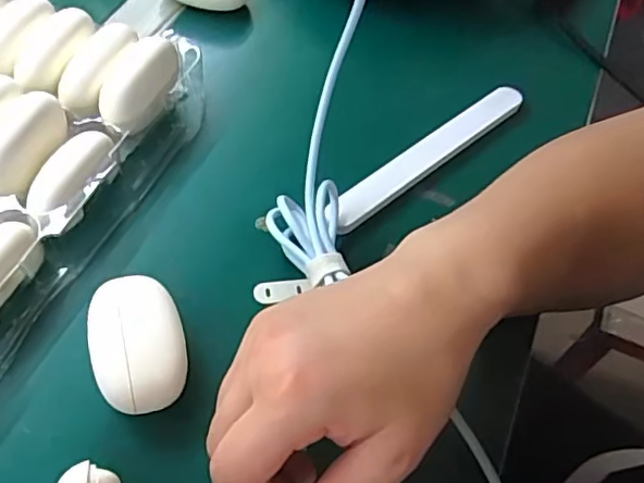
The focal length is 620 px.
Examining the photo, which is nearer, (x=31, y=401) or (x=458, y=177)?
(x=31, y=401)

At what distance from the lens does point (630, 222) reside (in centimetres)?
30.4

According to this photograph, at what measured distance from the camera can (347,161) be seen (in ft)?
1.490

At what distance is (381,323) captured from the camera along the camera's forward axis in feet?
0.744

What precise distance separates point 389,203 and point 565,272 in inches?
4.66

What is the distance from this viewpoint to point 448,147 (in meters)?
0.399

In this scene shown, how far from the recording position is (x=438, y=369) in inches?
8.98

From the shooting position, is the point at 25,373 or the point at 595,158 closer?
the point at 25,373

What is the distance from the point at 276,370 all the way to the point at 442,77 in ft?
1.087

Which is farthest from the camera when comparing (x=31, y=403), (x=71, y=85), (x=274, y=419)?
(x=71, y=85)

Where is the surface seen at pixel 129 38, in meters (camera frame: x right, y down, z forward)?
(-0.119, -0.125, 0.381)

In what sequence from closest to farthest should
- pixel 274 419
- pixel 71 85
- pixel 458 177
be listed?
pixel 274 419 < pixel 71 85 < pixel 458 177

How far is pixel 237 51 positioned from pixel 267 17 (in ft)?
0.132

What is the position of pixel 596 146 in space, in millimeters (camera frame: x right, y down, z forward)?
(136, -47, 332)

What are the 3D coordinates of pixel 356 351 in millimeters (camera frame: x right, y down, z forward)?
(11, 38, 217)

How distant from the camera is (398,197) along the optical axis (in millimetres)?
380

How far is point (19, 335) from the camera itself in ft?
0.956

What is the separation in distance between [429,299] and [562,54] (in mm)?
331

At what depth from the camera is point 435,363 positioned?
0.228 meters

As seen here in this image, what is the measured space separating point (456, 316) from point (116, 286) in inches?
6.33

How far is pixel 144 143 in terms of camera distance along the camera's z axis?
37.5cm

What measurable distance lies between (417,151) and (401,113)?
86 mm

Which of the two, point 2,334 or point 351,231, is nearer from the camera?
point 2,334
